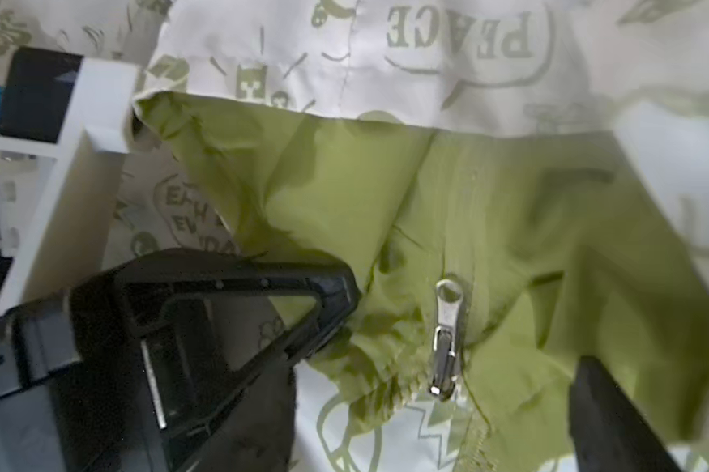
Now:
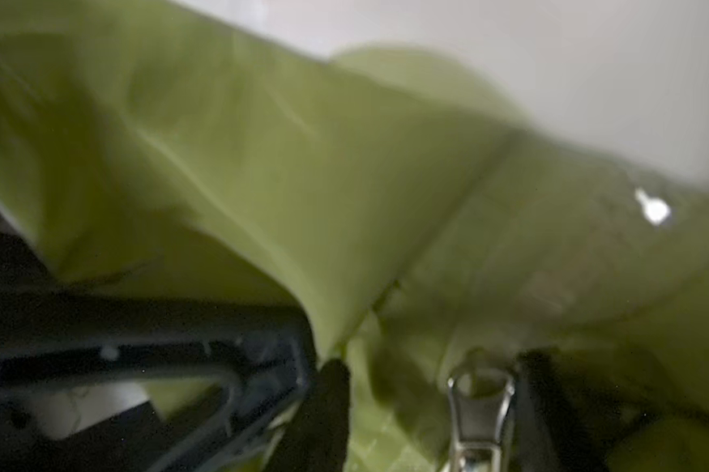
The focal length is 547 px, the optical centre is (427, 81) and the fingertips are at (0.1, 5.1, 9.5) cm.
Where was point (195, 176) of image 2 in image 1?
[298, 205]
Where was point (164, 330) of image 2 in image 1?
[286, 271]
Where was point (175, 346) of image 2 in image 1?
[291, 280]
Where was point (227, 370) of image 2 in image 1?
[315, 294]
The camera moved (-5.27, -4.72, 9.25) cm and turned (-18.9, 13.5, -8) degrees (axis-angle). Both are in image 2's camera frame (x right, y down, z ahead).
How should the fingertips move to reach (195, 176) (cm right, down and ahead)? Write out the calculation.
In image 1: (298, 205)
Lens distortion: small
Without the rotation = (298, 205) rotated by (18.9, -13.5, 8) degrees = (149, -5)
Disparity in y = -5 - 176 = -181 px
Pixels from centre = -5 - 81 = -86 px
Depth = (focal length · move down - pixels from centre · move ahead) / disparity = (547 · (-4.72) - (-86) · 9.25) / (-181) = (-2581.84 - (-795.5)) / (-181) = -1786.34 / (-181) = 9.9 cm
Right of the camera = (x - centre x) · depth / focal length = (195 - 427) · 9.9 / 547 = -4.2 cm
Down from the camera = (y - centre y) · depth / focal length = (176 - 81) · 9.9 / 547 = 1.7 cm
From the fingertips = (right, down, depth) - fingertips = (-4.2, 1.7, 9.9) - (0.1, 5.1, 9.5) = (-4.3, -3.4, 0.4) cm
Between the fingers? no
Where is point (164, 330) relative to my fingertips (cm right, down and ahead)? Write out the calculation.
In image 1: (286, 271)
Lens distortion: small
Without the rotation = (286, 271) rotated by (18.9, -13.5, 8) degrees = (134, 61)
Disparity in y = 61 - 330 = -269 px
Pixels from centre = 61 - 81 = -20 px
Depth = (focal length · move down - pixels from centre · move ahead) / disparity = (547 · (-4.72) - (-20) · 9.25) / (-269) = (-2581.84 - (-185)) / (-269) = -2396.84 / (-269) = 8.9 cm
Right of the camera ≈ -4.3 cm
Down from the camera ≈ 3.8 cm
From the fingertips = (right, down, depth) - fingertips = (-4.3, 3.8, 8.9) - (0.1, 5.1, 9.5) = (-4.4, -1.3, -0.6) cm
Between the fingers? maybe
